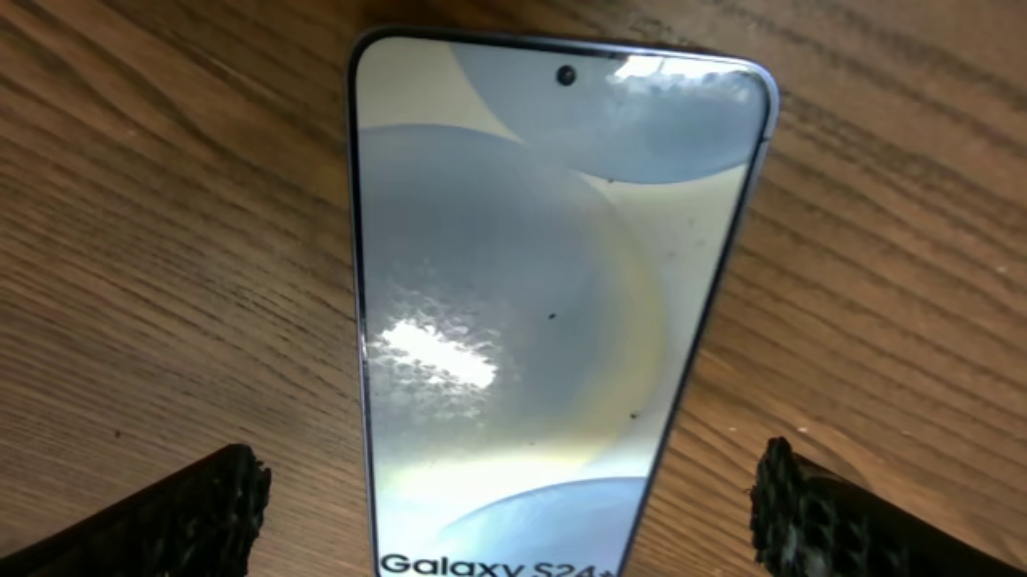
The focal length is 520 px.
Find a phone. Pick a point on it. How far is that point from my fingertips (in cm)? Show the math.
Where the fingertips would meet: pixel (509, 474), depth ≈ 9.5 cm
Phone: pixel (557, 154), depth ≈ 9.6 cm
Forward = object depth - fingertip depth = 9.6 - 9.5 = 0.1 cm
Right of the fingertips ≈ 0.9 cm
Down from the fingertips ≈ -5.9 cm
Total distance = √(forward² + right² + down²) = √(0.1² + 0.9² + (-5.9)²) = 6.0 cm
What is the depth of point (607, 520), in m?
0.144
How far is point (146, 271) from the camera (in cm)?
11.6
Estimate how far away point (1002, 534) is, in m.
0.165
